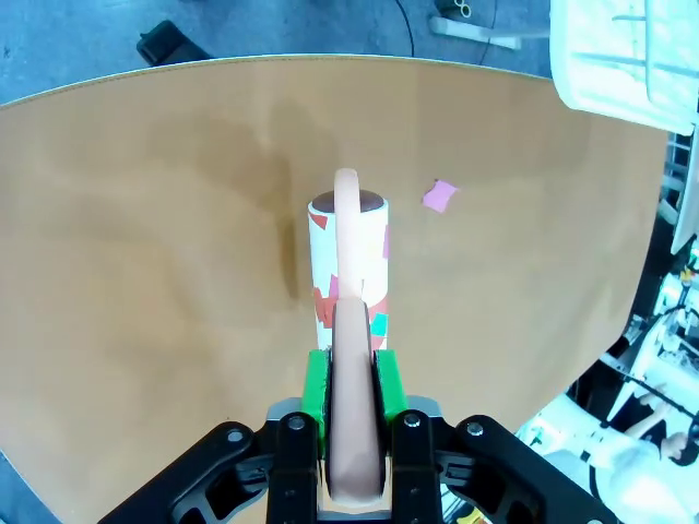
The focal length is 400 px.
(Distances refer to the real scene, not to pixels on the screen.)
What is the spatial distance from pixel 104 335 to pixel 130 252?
5.8cm

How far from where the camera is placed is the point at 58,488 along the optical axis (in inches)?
8.74

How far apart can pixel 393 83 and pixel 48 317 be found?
27.7 cm

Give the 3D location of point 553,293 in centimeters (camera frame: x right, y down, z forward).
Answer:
(29.3, 3.6, 51.6)

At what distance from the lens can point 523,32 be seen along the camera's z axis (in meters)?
1.139

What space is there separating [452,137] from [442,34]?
3.653 ft

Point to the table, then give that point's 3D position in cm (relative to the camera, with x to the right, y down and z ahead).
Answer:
[165, 273], at (-11.2, 0.3, 22.5)

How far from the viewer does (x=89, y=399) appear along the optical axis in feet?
0.722

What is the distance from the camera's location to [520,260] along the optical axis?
1.416 ft

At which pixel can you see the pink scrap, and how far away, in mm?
[439,195], 324 mm

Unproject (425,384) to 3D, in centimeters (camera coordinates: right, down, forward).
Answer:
(8.4, 12.8, 41.5)

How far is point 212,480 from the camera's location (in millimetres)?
80

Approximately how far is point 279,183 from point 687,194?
1823mm

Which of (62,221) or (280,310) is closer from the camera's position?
(62,221)

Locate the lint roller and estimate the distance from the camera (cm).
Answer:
(350, 257), 16.8 cm

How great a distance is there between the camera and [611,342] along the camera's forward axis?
83.8 centimetres

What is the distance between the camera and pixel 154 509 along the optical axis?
2.63 inches

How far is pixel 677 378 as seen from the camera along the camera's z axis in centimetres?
301.2

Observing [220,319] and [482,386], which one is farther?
[482,386]

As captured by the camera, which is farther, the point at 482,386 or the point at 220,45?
the point at 220,45
